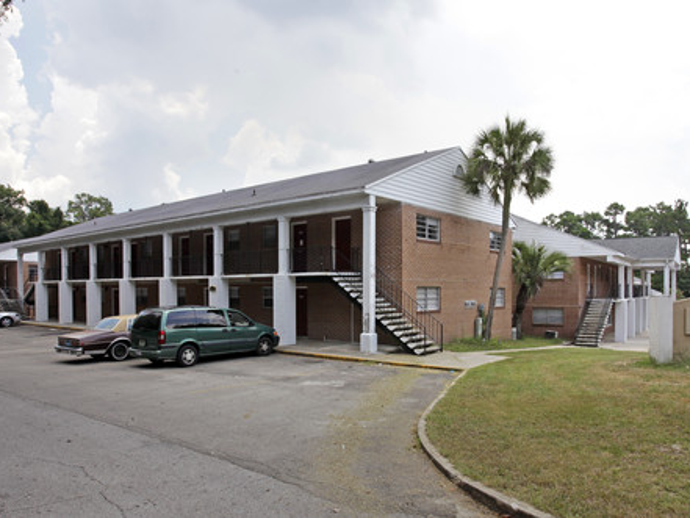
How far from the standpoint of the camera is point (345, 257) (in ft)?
63.0

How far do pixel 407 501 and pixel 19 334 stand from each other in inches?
1105

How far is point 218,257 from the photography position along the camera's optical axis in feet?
69.4

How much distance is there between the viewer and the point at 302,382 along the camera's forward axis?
1140cm

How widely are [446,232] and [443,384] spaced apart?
10.3 meters

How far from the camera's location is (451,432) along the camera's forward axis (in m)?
6.67

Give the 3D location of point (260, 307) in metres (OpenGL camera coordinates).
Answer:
(-3.74, -2.14, -22.50)

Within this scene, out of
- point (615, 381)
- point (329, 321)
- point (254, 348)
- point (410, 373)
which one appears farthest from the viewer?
point (329, 321)

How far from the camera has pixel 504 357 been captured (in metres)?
15.6

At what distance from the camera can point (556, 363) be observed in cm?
1274

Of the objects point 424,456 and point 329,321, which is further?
point 329,321

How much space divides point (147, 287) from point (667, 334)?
83.7ft

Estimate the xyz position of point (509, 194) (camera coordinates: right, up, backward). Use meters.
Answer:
(6.52, 2.55, -20.33)

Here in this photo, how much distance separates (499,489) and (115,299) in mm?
31727

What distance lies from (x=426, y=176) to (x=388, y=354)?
716 centimetres

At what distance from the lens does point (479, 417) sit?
7379 millimetres

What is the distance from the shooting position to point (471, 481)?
506cm

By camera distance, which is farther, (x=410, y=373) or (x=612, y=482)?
(x=410, y=373)

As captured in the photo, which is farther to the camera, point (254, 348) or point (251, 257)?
point (251, 257)

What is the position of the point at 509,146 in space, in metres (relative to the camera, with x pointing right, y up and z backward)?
(6.42, 4.41, -20.01)

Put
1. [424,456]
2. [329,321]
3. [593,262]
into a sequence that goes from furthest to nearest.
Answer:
1. [593,262]
2. [329,321]
3. [424,456]

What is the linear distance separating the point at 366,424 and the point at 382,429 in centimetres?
34

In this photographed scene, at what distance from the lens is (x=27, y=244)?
34.7 meters
